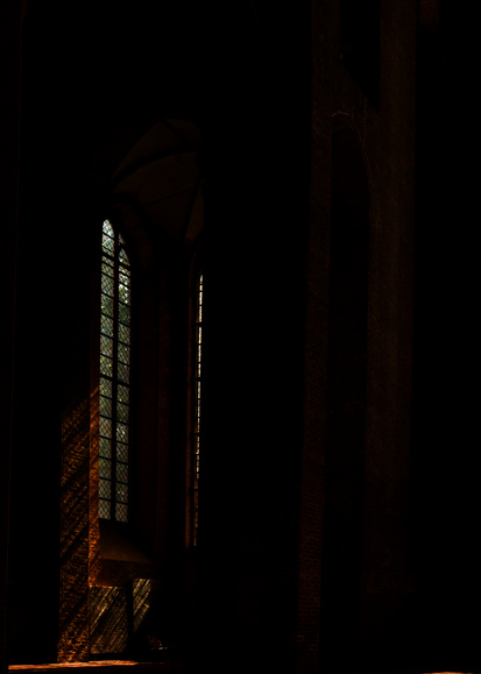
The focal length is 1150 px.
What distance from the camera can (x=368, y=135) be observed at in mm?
17755

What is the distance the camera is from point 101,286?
23435mm

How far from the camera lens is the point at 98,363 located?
21061 millimetres

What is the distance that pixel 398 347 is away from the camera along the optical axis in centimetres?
1937

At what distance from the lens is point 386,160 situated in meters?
18.8

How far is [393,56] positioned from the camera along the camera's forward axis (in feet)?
63.5

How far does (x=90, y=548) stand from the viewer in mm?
18727

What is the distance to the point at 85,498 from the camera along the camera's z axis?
18773mm

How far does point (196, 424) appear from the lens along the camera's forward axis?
1028 inches
